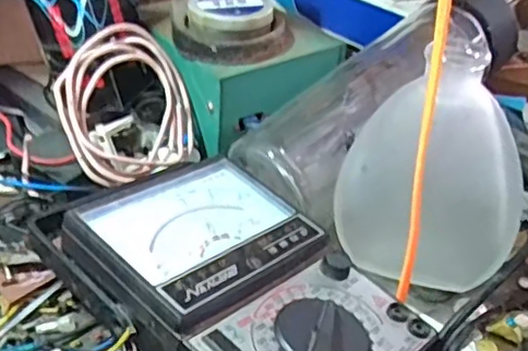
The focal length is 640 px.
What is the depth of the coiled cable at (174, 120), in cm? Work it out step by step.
Edge pixels: (96, 34), (149, 175)
True span ≈ 9.7 cm
Apparent span = √((149 - 96)² + (175 - 34)²) = 151 px
Depth = focal length × true span / apparent span = 640 × 9.7 / 151 = 41.1 cm
